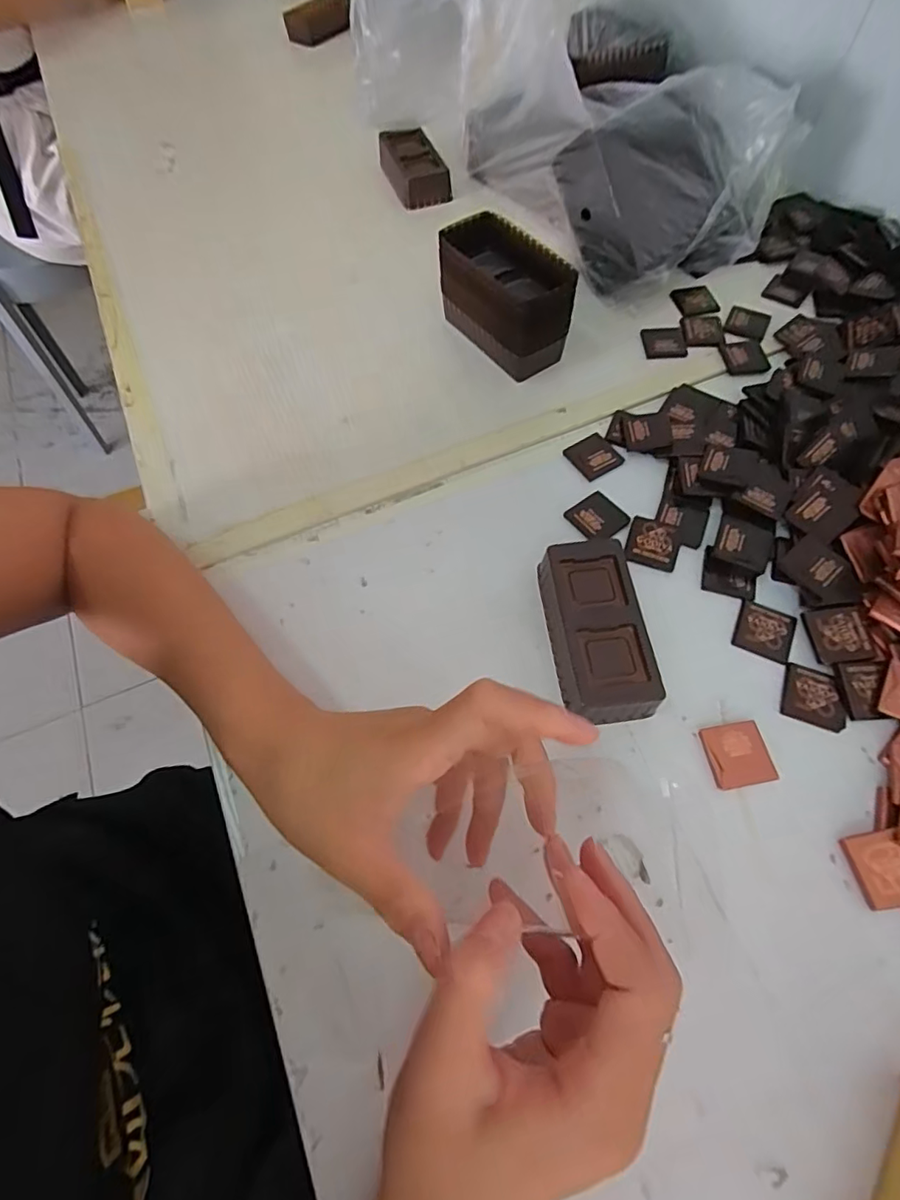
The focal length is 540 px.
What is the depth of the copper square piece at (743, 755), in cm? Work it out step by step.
Endpoints: (727, 723), (749, 786)
Physical size ≈ 3.9 cm
Size in the image = √((749 - 727)² + (786 - 723)²) = 67 px
Depth = focal length · physical size / size in the image = 540 · 3.9 / 67 = 31.4 cm
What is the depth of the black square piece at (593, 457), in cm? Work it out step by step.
Endpoints: (579, 441), (608, 473)
Physical size ≈ 3.3 cm
Size in the image = √((608 - 579)² + (473 - 441)²) = 43 px
Depth = focal length · physical size / size in the image = 540 · 3.3 / 43 = 41.4 cm
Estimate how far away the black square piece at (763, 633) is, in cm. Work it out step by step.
Endpoints: (736, 621), (792, 642)
Physical size ≈ 3.8 cm
Size in the image = √((792 - 736)² + (642 - 621)²) = 60 px
Depth = focal length · physical size / size in the image = 540 · 3.8 / 60 = 34.2 cm
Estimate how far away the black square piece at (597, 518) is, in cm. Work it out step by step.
Endpoints: (580, 501), (615, 536)
Physical size ≈ 3.5 cm
Size in the image = √((615 - 580)² + (536 - 501)²) = 49 px
Depth = focal length · physical size / size in the image = 540 · 3.5 / 49 = 38.6 cm
